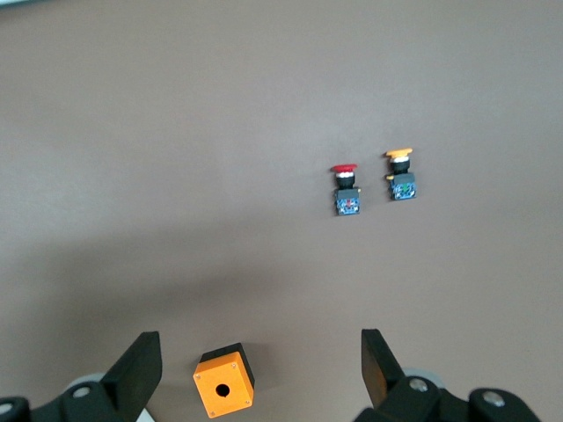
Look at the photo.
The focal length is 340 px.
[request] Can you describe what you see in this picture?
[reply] I see an orange and black block with a dark round hole near my black gripper fingers, and two small components with blue bases, one with a red top and one with a yellow-orange top, farther away on a plain grey surface.
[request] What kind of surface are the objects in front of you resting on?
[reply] They are on a plain, smooth grey surface.
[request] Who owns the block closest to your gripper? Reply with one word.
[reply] Unknown
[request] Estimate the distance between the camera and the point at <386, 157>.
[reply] around 54.6 centimeters
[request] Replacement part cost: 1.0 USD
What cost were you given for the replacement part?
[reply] 1.0 USD
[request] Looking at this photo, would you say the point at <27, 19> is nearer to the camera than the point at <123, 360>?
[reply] nope
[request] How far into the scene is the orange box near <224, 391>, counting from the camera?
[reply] around 52.7 centimeters
